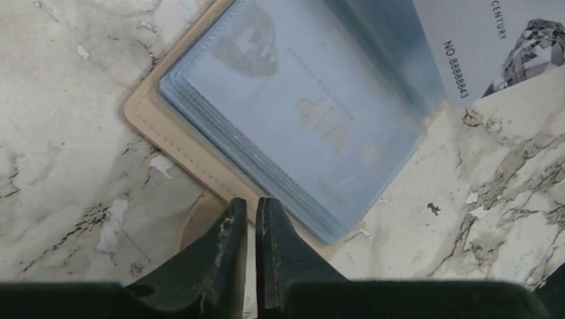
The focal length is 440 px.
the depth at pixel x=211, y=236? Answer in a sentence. The depth at pixel x=211, y=236 is 4.2 inches.
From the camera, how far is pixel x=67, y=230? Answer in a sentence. The estimated depth of pixel x=67, y=230 from the camera is 5.5 inches.
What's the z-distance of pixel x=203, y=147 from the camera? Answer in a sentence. The depth of pixel x=203, y=147 is 5.9 inches.
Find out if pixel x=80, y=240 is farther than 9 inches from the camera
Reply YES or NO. NO.
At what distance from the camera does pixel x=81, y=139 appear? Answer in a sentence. The depth at pixel x=81, y=139 is 5.4 inches.
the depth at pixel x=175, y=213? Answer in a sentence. The distance between the lens and pixel x=175, y=213 is 6.1 inches.
